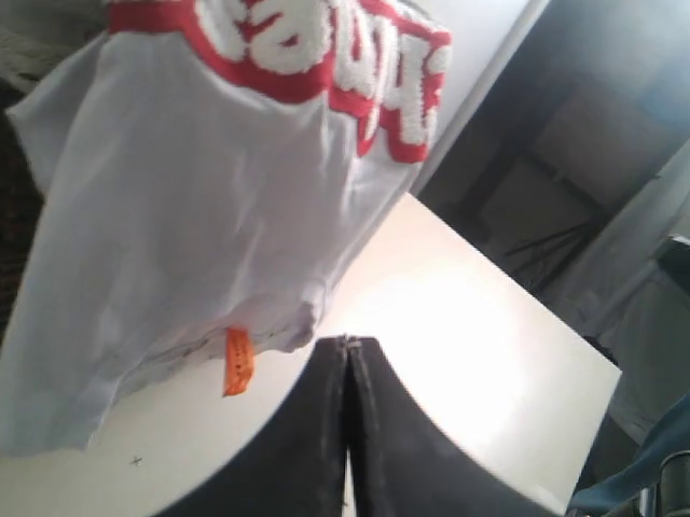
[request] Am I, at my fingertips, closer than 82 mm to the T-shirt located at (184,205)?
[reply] No.
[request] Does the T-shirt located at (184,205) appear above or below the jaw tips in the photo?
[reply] Above.
